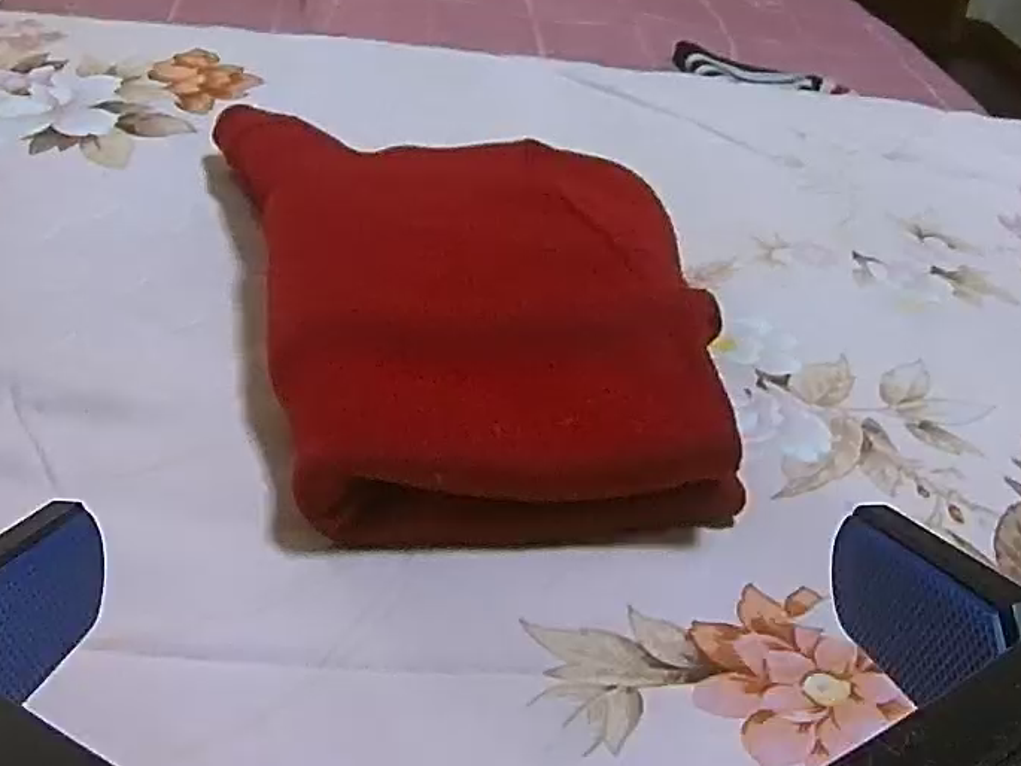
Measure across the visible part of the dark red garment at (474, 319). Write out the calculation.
Physical size ≈ 18.7 cm
Opposite edges: (263, 333), (715, 305)
Size in pixels = sqrt((715 - 263)^2 + (333 - 305)^2) = 453 px
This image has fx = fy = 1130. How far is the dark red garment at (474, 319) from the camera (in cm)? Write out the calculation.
Depth = focal length * physical size / size in pixels = 1130 * 18.7 / 453 = 46.6 cm
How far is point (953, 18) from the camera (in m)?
3.797
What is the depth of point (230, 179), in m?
0.588
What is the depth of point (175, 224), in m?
0.546
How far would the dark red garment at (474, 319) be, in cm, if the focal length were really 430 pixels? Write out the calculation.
Depth = focal length * physical size / size in pixels = 430 * 18.7 / 453 = 17.8 cm
